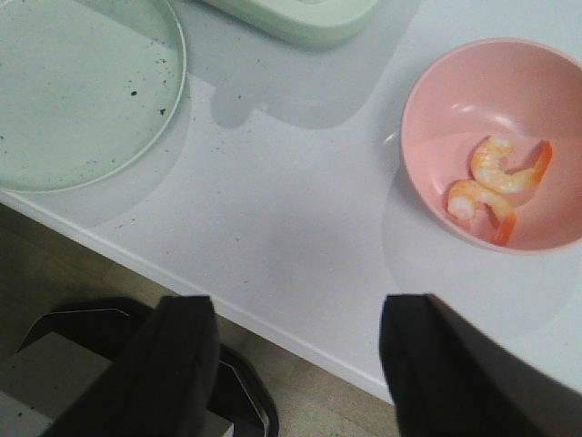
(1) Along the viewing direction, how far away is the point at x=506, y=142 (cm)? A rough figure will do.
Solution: roughly 31 centimeters
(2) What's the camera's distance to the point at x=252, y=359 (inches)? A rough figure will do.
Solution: roughly 40 inches
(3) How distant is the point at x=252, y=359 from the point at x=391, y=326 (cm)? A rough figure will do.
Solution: roughly 98 centimeters
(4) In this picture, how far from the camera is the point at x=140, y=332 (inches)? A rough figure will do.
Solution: roughly 4 inches
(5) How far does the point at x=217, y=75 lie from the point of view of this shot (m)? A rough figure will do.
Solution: roughly 0.34 meters
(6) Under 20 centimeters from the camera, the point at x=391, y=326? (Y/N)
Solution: Y
